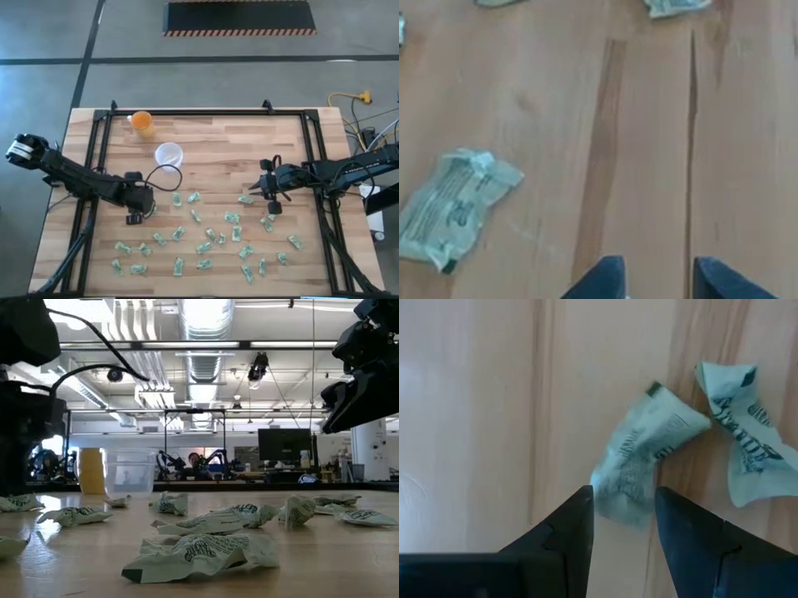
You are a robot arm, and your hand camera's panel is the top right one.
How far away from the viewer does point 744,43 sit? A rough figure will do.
The camera's distance to point 744,43 comes out to 28 centimeters.
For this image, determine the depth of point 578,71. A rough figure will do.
The z-distance from the camera to point 578,71 is 26 centimeters.
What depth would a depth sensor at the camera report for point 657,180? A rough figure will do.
Point 657,180 is at a depth of 23 centimeters.
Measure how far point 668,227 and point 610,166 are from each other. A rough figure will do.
The real-world distance between point 668,227 and point 610,166 is approximately 4 centimeters.
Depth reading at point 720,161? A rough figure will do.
Point 720,161 sits 24 centimeters from the camera.
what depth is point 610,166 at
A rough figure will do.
Relative to the camera, point 610,166 sits at a depth of 23 centimeters.
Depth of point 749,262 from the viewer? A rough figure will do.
Judging by eye, point 749,262 is 21 centimeters from the camera.
